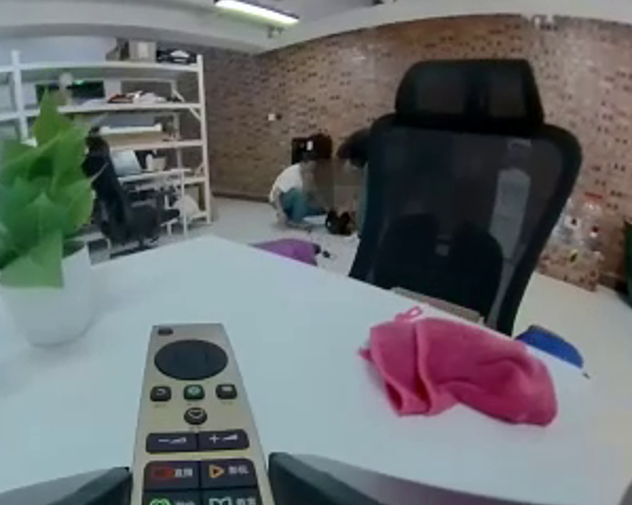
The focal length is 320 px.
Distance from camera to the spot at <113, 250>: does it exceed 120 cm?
yes

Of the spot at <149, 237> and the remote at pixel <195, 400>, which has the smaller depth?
the remote at pixel <195, 400>

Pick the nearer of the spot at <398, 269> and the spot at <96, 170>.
the spot at <398, 269>

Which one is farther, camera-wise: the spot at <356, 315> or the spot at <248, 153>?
the spot at <248, 153>

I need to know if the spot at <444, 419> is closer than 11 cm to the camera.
no

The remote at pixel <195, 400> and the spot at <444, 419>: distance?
19 cm

